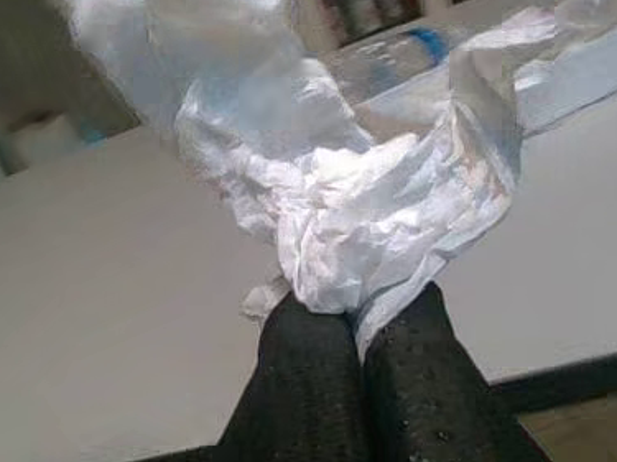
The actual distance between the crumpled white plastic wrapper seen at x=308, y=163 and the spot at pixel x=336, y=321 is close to 0.03 metres.
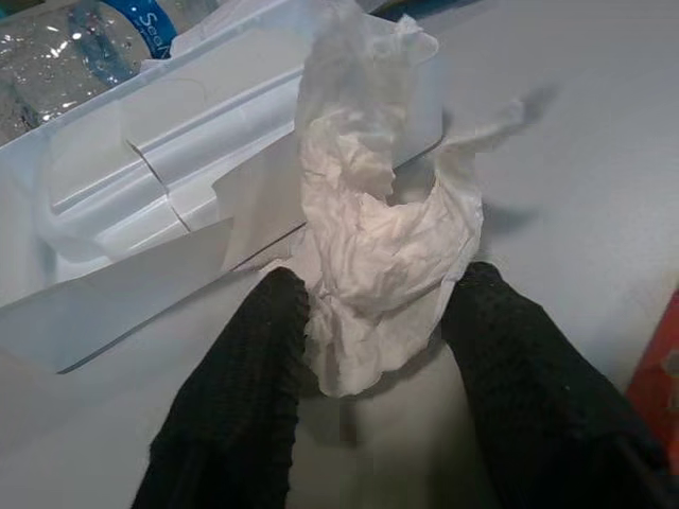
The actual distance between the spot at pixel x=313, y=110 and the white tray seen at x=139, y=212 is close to 0.07 metres.
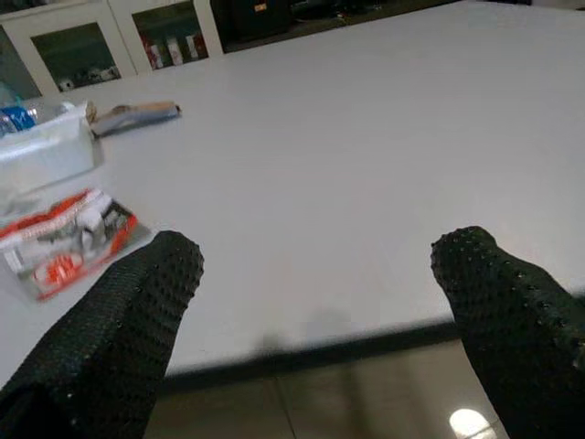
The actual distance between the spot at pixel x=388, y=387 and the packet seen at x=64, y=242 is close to 0.80 metres.
